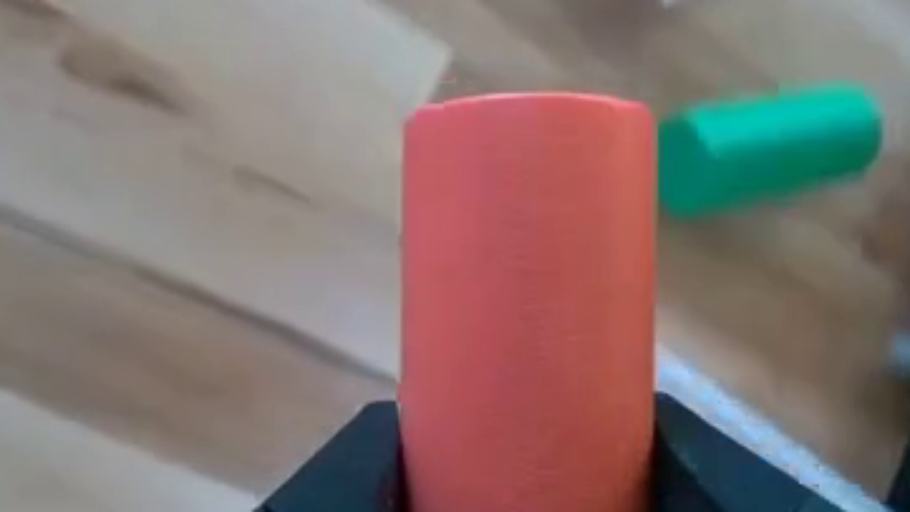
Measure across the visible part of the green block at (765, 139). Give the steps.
Actual span ≈ 3.0 cm
Edges: (757, 99), (778, 197)
Span in the image = √((778 - 757)² + (197 - 99)²) = 100 px
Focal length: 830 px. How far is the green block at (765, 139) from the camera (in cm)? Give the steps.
Distance = focal length × actual span / span in the image = 830 × 3.0 / 100 = 24.9 cm
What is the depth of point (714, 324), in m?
0.264
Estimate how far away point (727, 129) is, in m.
0.233
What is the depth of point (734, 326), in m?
0.266
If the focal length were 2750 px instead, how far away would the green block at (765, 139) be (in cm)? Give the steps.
Distance = focal length × actual span / span in the image = 2750 × 3.0 / 100 = 82.5 cm
